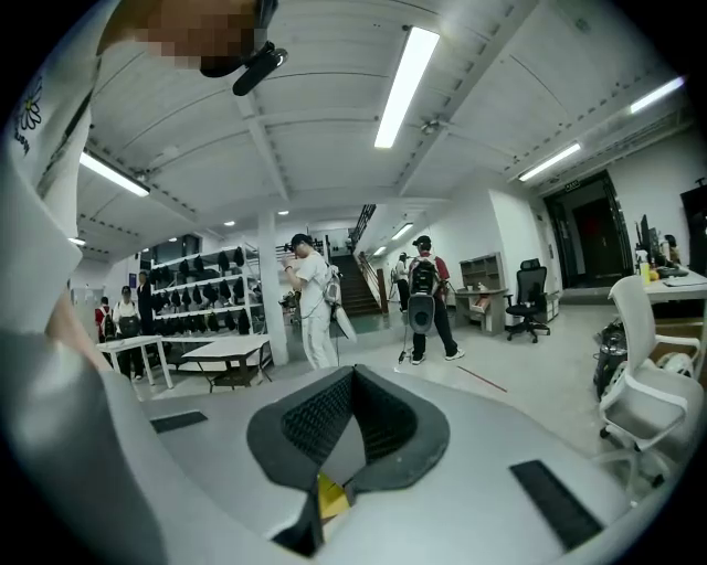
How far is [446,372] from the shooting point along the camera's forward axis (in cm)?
154.4

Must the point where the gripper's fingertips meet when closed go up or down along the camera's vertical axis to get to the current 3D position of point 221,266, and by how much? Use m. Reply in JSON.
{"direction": "up", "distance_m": 0.291}

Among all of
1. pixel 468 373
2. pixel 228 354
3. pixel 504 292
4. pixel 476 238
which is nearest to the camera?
pixel 228 354

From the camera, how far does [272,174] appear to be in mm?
1818

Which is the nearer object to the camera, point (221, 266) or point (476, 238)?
point (221, 266)

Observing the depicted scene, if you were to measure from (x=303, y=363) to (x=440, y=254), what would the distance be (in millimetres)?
3644

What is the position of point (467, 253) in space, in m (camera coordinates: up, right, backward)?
(0.594, 2.139, -2.830)

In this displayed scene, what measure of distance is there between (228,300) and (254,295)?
393mm

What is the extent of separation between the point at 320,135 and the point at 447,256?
3273mm

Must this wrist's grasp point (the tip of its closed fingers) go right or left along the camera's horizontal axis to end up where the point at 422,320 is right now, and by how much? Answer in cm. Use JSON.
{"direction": "right", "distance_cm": 77.0}

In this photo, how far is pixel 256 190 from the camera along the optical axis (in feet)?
7.443

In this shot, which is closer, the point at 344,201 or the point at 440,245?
the point at 344,201

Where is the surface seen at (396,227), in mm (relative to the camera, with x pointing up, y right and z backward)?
(1614, 1143, -4576)

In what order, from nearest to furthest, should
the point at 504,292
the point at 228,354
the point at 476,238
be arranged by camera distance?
the point at 228,354
the point at 504,292
the point at 476,238

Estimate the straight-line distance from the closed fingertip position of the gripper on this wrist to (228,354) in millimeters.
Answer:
1412

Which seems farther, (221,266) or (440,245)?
(440,245)

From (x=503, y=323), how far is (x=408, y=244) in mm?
3335

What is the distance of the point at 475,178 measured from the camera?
227.0cm

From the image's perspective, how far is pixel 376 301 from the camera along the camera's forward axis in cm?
447.8

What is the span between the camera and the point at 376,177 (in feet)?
8.121

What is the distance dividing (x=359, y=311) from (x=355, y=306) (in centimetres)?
19.2

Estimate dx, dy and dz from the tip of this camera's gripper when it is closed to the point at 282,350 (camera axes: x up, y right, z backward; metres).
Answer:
(-0.985, -1.148, -2.290)

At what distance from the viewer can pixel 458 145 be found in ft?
5.620

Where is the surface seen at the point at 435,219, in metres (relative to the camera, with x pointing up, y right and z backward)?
(1.544, 1.885, -3.592)

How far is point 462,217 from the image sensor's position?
2802 mm

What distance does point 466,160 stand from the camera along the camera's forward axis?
2.019 metres

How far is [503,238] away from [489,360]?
1860 millimetres
